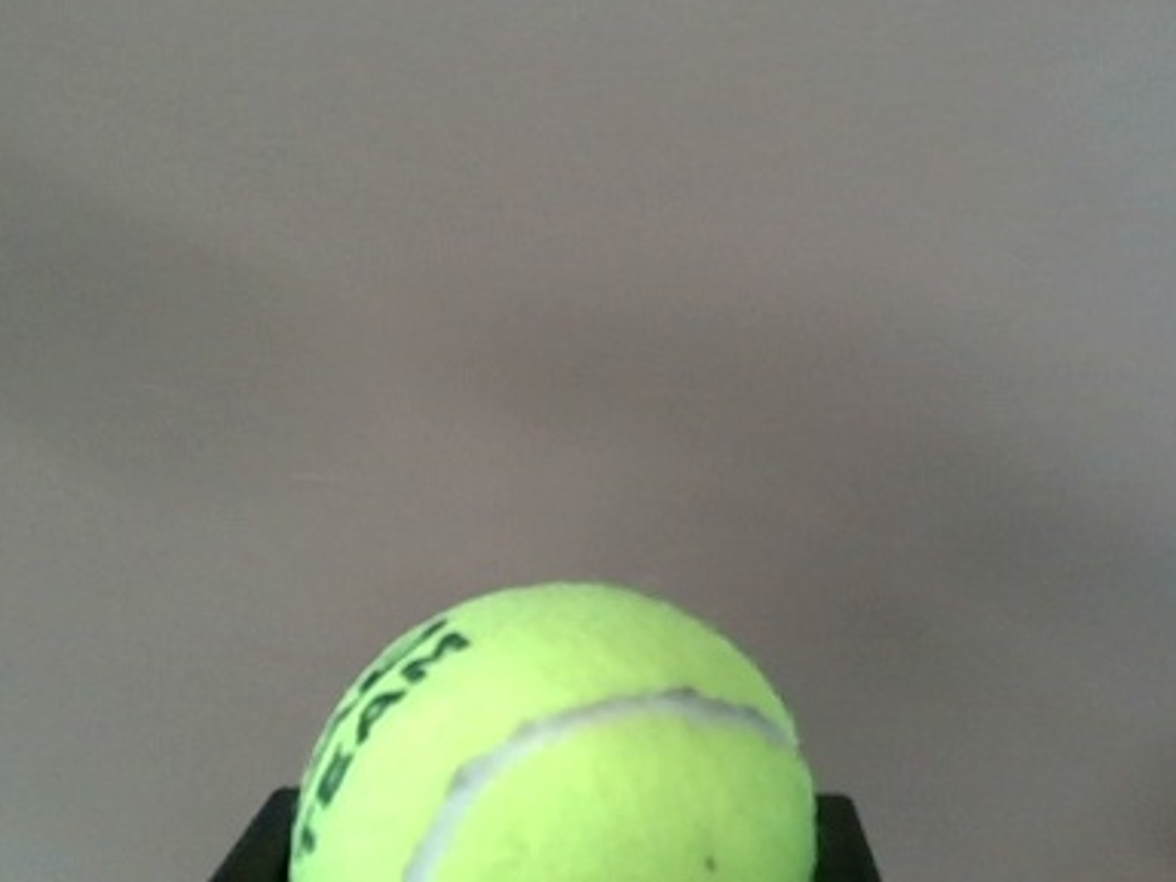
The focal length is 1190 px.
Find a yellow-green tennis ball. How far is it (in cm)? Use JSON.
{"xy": [555, 834], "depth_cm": 11.8}
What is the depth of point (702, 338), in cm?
30.2
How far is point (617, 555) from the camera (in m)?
0.32
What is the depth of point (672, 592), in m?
0.33
